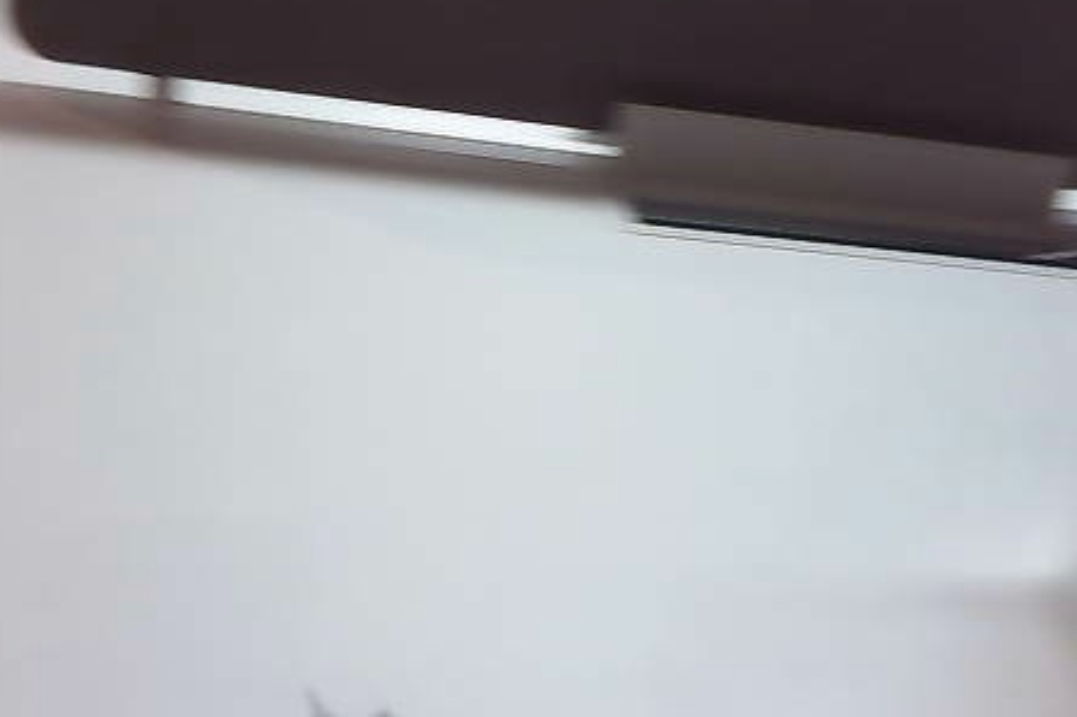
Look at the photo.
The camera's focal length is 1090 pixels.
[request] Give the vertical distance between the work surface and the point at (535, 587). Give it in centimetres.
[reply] 0.0 centimetres
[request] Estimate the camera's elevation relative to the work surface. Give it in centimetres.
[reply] 24.2 centimetres
